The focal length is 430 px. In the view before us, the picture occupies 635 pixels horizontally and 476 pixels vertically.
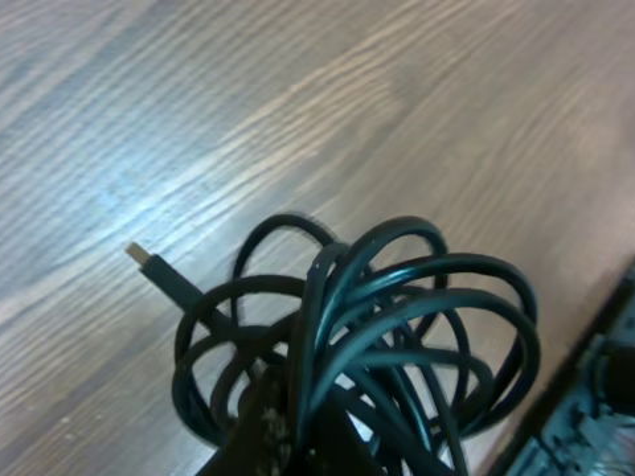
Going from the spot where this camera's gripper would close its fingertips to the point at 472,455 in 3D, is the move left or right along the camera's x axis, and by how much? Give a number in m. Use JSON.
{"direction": "right", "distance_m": 0.142}

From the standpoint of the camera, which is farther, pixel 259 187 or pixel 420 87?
pixel 420 87

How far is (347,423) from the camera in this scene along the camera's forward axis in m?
0.069

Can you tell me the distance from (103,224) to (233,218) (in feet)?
0.297

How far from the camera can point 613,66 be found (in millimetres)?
509

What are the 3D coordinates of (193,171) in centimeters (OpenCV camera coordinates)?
(-9.3, -5.0, 31.8)

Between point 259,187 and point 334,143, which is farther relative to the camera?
point 334,143

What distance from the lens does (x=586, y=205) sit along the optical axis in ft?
1.541

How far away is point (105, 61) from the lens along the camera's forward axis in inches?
11.90

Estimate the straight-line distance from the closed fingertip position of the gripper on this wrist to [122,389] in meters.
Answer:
0.240

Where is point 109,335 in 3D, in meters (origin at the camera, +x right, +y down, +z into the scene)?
(-0.142, 0.066, 0.286)

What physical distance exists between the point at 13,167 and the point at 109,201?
62mm

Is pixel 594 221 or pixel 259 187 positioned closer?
pixel 259 187

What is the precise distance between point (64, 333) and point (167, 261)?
0.265 ft

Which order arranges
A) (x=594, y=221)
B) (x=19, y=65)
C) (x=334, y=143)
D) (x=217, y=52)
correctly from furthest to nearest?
(x=594, y=221)
(x=334, y=143)
(x=217, y=52)
(x=19, y=65)

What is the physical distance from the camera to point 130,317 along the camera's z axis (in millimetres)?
292

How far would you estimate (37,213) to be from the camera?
0.277 meters

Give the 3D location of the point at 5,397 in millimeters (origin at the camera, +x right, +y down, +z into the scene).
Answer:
(-196, 100, 261)

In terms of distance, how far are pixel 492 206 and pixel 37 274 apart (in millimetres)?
386

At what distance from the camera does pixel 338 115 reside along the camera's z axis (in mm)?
368

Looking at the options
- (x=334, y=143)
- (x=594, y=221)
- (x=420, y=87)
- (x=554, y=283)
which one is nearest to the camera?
(x=334, y=143)

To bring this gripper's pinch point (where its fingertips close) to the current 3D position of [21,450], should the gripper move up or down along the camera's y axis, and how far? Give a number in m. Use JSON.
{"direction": "down", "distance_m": 0.100}

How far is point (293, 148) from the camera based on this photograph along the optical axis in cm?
35.0

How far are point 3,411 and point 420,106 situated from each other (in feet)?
1.304

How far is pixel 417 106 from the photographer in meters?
0.400

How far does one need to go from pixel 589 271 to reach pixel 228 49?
0.422m

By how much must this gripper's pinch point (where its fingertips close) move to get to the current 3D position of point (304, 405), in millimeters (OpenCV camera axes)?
(2, -5, -21)
